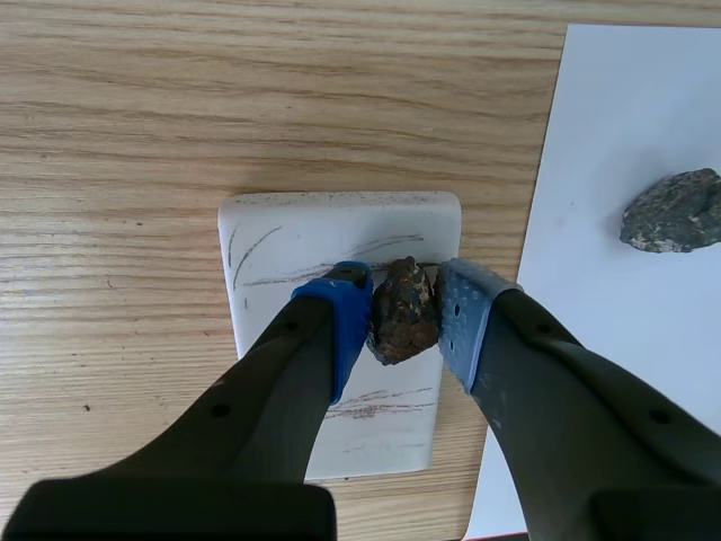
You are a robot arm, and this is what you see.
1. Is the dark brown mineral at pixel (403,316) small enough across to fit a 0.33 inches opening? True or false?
false
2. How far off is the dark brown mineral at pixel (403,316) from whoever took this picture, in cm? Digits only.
12.7
